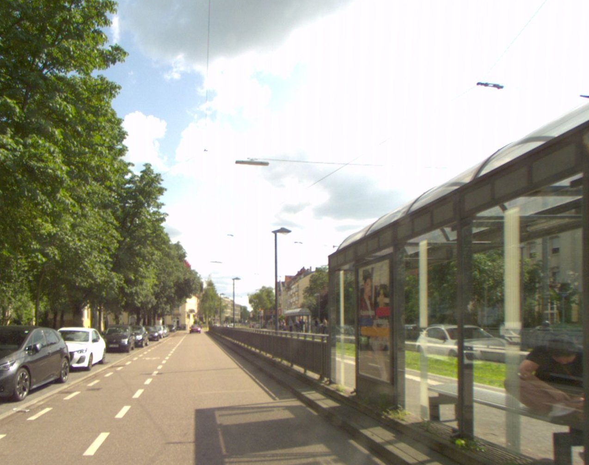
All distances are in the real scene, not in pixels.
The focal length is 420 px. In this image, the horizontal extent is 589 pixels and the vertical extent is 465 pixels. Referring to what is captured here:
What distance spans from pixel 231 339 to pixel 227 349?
7.35m

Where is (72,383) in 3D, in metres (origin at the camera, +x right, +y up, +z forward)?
(-6.26, -4.11, 10.30)

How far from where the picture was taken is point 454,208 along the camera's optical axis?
16.0ft

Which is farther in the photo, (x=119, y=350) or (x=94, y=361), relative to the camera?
(x=119, y=350)

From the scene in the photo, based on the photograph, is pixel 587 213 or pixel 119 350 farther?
pixel 119 350

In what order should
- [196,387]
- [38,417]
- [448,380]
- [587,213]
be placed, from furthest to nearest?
[448,380], [196,387], [38,417], [587,213]

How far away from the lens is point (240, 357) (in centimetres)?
1766

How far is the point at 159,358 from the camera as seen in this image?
59.5ft

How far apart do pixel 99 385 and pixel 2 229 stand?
27.1 feet

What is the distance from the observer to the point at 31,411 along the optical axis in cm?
687

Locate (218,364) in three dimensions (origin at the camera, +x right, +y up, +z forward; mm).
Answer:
(-2931, -4915, 15177)

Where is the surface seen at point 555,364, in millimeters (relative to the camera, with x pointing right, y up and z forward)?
(1979, -1074, 3757)

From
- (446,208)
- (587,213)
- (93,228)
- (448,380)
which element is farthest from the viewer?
(93,228)

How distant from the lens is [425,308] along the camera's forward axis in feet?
17.0

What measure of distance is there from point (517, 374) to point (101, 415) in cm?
632

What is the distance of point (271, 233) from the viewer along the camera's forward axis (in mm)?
15108

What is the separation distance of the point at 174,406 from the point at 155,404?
45 centimetres

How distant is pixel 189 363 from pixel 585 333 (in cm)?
1434

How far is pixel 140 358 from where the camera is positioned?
59.9ft

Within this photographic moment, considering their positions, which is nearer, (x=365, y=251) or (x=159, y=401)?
(x=365, y=251)

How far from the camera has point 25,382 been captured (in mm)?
7285

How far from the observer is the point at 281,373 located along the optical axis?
461 inches

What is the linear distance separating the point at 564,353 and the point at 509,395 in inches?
20.0
